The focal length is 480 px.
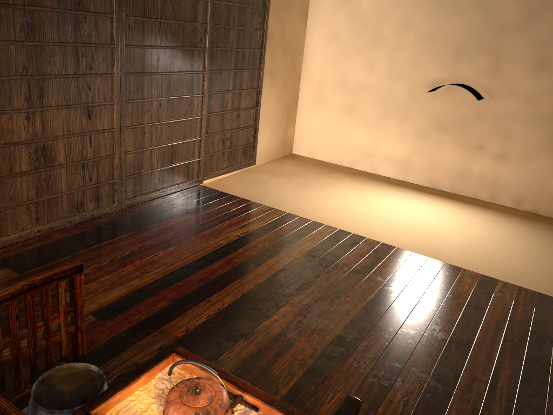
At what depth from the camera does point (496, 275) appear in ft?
11.0

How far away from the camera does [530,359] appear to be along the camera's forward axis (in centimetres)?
238

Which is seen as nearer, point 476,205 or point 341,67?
point 476,205

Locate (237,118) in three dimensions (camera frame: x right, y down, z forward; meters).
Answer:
(-0.39, -0.74, 4.75)

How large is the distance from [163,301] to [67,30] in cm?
176

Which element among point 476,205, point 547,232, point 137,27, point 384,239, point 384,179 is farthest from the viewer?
point 384,179

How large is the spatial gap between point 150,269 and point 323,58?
11.6ft

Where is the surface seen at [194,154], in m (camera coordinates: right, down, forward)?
(-0.73, -0.35, 4.26)

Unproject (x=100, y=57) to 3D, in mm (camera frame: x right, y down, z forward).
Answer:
(-1174, -905, 3186)

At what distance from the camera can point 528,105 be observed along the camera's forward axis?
4.47m

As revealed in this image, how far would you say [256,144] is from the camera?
5.14 meters

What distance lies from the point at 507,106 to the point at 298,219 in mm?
2397

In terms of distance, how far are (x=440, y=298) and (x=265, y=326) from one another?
3.73 ft

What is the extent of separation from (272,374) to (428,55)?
3.85m

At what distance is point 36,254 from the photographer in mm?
2879

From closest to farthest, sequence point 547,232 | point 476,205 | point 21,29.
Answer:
point 21,29
point 547,232
point 476,205

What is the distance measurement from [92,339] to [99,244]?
1.00 m

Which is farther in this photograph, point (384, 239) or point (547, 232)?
point (547, 232)

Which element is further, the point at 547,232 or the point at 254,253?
the point at 547,232

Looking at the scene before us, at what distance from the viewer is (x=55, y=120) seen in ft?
9.92

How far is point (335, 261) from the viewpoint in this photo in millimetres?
3199

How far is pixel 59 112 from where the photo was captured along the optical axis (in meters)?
3.03

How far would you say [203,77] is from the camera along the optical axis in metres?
4.10
